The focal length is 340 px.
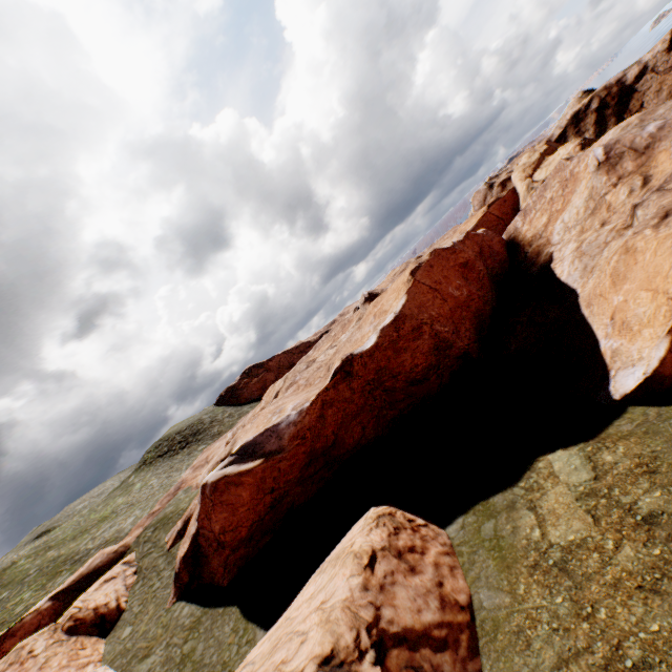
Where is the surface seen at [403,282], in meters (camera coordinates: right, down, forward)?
(5.12, -4.01, 25.42)

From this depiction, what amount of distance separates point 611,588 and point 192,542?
2061 cm

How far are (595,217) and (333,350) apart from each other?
2326cm

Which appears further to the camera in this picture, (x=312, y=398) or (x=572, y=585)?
(x=312, y=398)

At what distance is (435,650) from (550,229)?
108 feet

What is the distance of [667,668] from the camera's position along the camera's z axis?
761cm

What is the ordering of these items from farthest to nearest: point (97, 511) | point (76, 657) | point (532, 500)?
point (97, 511)
point (76, 657)
point (532, 500)

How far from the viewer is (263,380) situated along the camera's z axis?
66688mm

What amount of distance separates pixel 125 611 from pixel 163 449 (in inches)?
1497

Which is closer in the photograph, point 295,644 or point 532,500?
point 295,644

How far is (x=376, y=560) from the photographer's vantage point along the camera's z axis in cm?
1248

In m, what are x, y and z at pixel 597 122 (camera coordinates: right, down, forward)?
(37.55, -30.62, 48.16)

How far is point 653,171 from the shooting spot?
21.4 m

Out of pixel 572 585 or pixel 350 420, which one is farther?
pixel 350 420

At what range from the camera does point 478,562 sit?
12336 millimetres

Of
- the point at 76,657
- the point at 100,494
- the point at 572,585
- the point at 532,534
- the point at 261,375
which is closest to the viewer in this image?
the point at 572,585

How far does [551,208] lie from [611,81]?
31590 mm

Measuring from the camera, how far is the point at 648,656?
7.93m

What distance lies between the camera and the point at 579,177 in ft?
97.0

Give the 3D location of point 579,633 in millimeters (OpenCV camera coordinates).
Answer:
(6528, 7994, 9023)

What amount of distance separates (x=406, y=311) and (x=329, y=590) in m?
15.7

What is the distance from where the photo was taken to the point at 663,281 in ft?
47.9

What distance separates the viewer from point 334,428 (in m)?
21.7
